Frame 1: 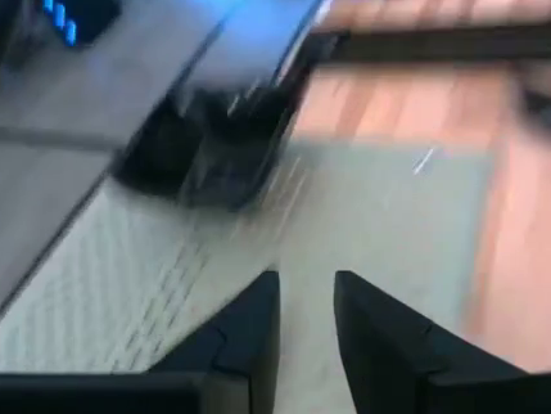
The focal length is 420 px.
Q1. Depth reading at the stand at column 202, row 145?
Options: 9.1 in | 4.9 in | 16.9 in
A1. 9.1 in

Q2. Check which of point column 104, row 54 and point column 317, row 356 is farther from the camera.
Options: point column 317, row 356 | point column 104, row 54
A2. point column 104, row 54

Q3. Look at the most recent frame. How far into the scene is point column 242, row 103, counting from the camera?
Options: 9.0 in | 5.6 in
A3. 9.0 in

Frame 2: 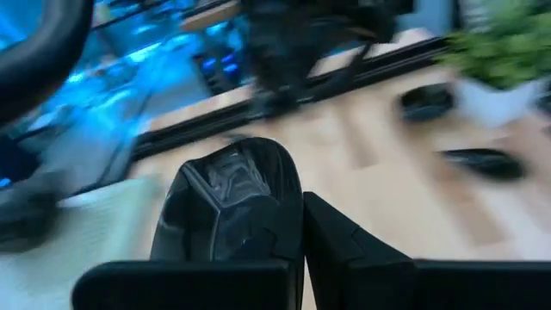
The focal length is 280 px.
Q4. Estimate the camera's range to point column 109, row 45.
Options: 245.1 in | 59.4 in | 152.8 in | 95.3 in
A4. 152.8 in

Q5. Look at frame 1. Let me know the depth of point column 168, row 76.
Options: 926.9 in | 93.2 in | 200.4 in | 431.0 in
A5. 93.2 in

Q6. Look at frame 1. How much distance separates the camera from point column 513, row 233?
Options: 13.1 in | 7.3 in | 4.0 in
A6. 13.1 in

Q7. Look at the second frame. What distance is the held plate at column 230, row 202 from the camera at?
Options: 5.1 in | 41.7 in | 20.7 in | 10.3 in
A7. 5.1 in

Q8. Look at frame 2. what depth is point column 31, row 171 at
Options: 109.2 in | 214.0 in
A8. 109.2 in

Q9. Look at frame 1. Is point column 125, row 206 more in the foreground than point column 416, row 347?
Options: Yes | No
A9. No

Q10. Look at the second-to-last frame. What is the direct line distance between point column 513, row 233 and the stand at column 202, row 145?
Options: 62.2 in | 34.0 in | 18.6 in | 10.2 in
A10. 10.2 in

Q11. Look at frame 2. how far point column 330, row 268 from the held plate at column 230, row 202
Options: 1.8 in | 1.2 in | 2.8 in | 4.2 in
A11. 2.8 in

